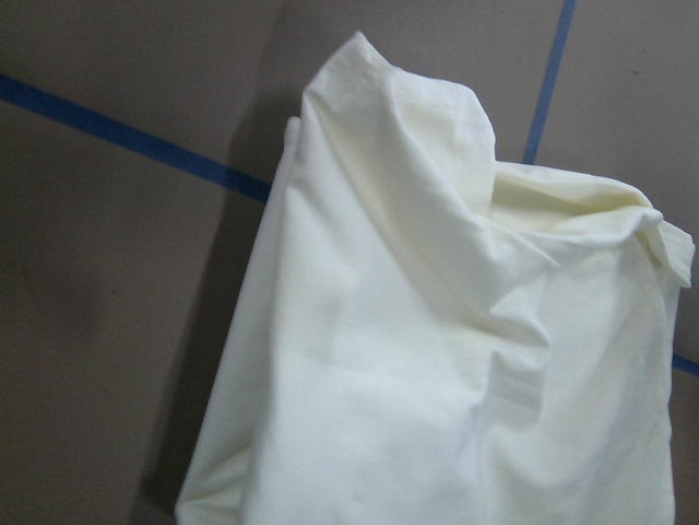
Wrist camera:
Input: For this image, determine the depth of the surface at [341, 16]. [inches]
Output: It's 10.4 inches away.
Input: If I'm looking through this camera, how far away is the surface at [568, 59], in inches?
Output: It's about 13.0 inches away.
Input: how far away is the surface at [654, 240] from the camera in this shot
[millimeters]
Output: Looks like 343 millimeters.
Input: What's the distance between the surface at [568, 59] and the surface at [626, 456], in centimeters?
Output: Roughly 26.4 centimeters.
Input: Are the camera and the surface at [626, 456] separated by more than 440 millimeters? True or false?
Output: false
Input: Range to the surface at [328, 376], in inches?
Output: The surface at [328, 376] sits about 8.9 inches away.
